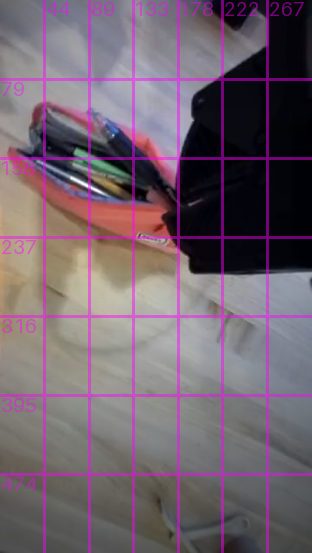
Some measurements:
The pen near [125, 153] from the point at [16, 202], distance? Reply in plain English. 24.1cm or so.
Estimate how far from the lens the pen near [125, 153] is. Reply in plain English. That's 18.6cm.
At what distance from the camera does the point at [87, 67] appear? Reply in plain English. 38.2cm from the camera.
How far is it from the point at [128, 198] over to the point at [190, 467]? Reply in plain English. I'd say 36.2cm.
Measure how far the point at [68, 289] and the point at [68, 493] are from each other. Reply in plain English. Close to 25.9cm.
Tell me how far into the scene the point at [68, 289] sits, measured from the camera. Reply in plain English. Estimated at 38.9cm.
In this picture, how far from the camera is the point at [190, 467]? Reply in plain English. It's about 42.5cm away.
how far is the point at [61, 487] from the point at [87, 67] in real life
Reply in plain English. My estimate is 52.2cm.
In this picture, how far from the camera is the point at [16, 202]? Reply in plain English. The depth is 37.5cm.
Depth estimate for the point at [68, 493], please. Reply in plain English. Estimated at 40.1cm.
